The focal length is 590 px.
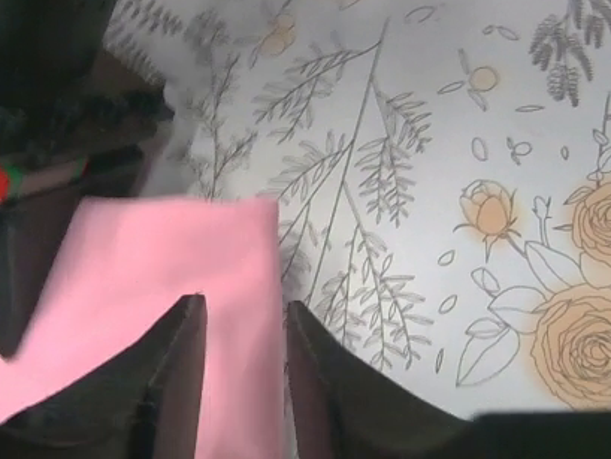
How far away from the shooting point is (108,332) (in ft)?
0.632

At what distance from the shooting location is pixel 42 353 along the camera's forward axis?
7.80 inches

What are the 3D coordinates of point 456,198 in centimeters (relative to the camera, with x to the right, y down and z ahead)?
(5.1, -1.1, 20.7)

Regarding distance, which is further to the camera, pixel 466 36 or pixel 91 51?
pixel 466 36

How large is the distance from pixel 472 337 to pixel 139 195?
0.423 feet

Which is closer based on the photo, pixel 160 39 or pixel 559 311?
pixel 559 311

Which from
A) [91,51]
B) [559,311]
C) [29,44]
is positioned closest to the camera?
[29,44]

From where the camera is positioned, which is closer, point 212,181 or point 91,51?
point 91,51

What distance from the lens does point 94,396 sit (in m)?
0.079

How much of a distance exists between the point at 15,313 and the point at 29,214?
1.63 inches

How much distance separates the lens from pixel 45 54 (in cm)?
15.4

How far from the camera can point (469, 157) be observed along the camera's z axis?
0.685 feet

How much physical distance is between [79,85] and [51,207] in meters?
0.038

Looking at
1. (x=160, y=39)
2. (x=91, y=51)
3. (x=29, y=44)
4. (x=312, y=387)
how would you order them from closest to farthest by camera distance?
(x=312, y=387), (x=29, y=44), (x=91, y=51), (x=160, y=39)

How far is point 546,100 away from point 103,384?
181 millimetres

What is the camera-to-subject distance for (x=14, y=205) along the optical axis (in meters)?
0.155

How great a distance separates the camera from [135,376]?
0.299 ft

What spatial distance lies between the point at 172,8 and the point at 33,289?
0.122 metres

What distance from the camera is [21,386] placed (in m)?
0.198

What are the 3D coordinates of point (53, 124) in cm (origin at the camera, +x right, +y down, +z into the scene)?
(-6.9, -2.9, 15.4)

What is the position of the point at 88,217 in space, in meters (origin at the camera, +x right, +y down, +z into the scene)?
(-0.073, -0.004, 0.192)

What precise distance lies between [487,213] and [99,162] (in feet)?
0.426

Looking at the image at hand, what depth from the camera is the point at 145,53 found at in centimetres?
22.9
